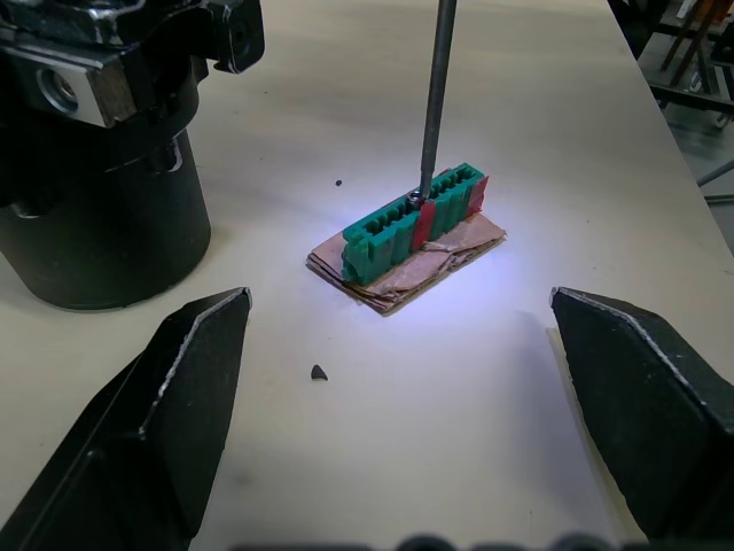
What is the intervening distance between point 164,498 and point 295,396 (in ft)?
0.120

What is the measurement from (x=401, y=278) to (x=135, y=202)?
0.061 meters

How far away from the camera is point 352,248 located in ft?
0.338

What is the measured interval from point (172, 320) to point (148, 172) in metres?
0.034

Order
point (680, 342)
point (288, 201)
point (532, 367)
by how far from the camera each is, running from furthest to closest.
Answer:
point (288, 201)
point (532, 367)
point (680, 342)

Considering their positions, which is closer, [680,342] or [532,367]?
[680,342]

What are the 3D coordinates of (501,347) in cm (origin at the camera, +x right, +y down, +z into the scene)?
(3.1, 1.7, 10.6)

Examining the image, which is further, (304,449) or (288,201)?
(288,201)

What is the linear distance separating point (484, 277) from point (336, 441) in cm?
5.9

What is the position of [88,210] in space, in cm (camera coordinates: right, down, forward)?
(-5.4, -1.3, 8.5)

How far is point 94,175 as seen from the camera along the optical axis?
8.0cm

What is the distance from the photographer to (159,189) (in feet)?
0.308

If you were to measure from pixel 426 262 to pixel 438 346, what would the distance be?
0.022m

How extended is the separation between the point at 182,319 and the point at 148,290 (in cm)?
3.8

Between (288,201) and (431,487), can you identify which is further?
(288,201)

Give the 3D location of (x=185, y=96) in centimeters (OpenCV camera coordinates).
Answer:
(-3.5, -3.4, 8.4)

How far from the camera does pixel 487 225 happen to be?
12.8 cm

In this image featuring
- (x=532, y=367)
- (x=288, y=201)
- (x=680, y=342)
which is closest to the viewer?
(x=680, y=342)

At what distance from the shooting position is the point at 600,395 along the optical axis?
79 mm

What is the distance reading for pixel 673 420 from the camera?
6.2 cm

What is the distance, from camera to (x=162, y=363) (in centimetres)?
6.5

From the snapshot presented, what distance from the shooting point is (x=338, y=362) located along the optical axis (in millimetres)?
102

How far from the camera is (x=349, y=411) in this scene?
0.094 m
